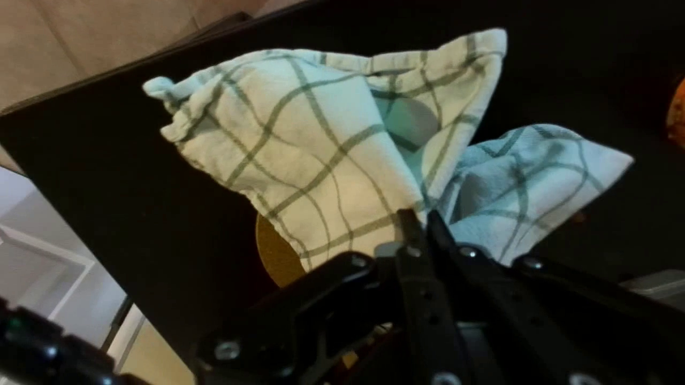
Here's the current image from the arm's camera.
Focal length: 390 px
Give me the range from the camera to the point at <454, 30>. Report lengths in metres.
0.256
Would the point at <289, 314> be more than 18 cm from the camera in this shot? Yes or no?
no
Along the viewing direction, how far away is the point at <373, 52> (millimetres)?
259
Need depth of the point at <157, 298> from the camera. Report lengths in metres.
0.351
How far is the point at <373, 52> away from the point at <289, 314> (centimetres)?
20.6
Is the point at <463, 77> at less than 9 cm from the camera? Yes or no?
no
